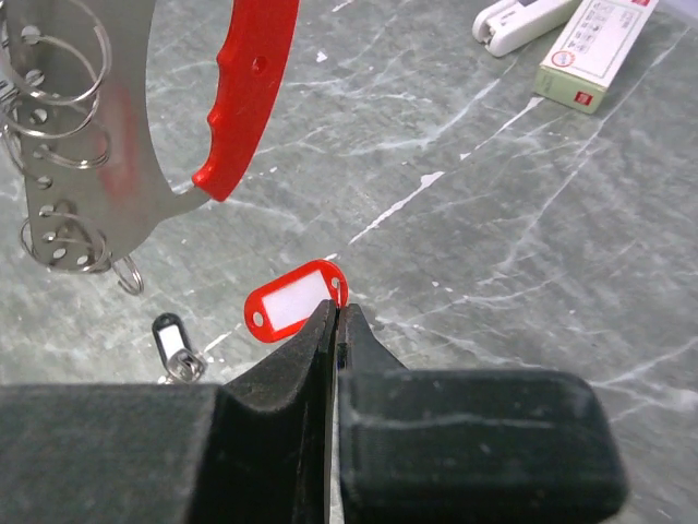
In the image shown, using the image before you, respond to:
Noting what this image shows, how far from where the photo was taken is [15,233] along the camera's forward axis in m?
0.384

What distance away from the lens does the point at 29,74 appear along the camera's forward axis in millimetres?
108

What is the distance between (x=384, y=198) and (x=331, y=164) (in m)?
0.059

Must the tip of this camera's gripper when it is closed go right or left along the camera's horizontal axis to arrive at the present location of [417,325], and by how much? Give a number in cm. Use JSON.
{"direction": "right", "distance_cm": 4.7}

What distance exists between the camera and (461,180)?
35.3 cm

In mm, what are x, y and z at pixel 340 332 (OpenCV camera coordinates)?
(-4, 19, 114)

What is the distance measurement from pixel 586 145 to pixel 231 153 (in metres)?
0.306

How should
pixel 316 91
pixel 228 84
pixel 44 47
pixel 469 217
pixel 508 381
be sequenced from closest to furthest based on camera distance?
pixel 508 381, pixel 44 47, pixel 228 84, pixel 469 217, pixel 316 91

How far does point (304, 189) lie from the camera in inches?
14.44

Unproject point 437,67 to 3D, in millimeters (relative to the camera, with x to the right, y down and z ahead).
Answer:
(76, -181, 403)

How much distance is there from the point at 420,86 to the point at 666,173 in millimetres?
216

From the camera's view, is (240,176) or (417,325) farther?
(417,325)

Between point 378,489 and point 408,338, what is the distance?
11.22 inches

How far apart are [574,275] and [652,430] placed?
0.110 meters

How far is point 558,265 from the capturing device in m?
0.317

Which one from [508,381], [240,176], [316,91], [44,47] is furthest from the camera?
[316,91]

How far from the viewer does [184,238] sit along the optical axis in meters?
0.361

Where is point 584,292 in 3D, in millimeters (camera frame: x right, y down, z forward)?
(164, 24, 307)

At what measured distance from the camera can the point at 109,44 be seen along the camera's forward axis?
11.3 cm

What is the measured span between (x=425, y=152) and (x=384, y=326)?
0.156 metres

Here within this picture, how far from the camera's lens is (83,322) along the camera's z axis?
34.2 cm

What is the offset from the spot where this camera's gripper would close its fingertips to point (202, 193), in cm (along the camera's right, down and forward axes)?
(-5.9, -4.3, 2.3)

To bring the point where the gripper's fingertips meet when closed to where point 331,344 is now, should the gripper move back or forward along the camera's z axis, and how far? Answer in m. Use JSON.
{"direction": "back", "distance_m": 0.044}

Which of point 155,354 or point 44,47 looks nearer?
point 44,47

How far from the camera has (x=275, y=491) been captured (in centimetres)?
5.4

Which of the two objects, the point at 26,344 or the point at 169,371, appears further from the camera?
the point at 26,344

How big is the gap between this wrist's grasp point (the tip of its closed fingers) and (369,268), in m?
0.184
